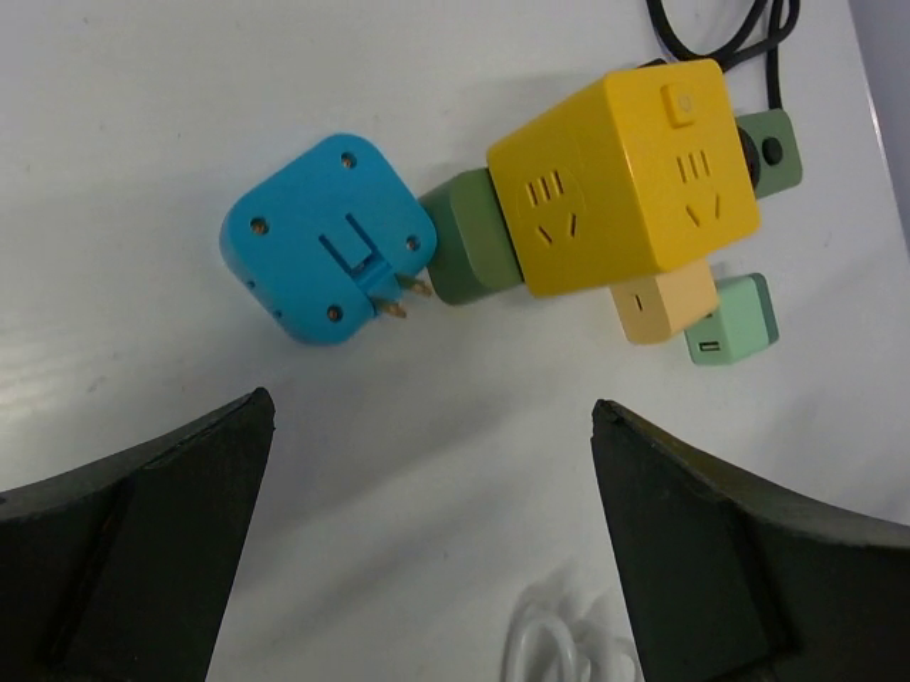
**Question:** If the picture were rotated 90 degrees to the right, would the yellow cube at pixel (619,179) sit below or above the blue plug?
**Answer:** Below.

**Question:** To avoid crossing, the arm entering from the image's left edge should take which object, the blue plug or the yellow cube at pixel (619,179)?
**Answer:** The blue plug.

